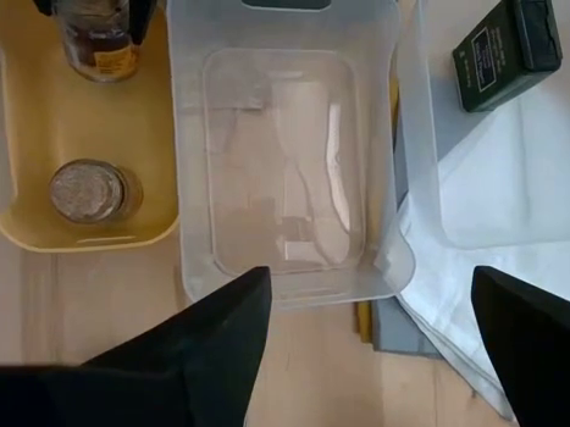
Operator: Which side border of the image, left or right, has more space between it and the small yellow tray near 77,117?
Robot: Right.
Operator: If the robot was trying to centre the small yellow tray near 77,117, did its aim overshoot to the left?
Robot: No.
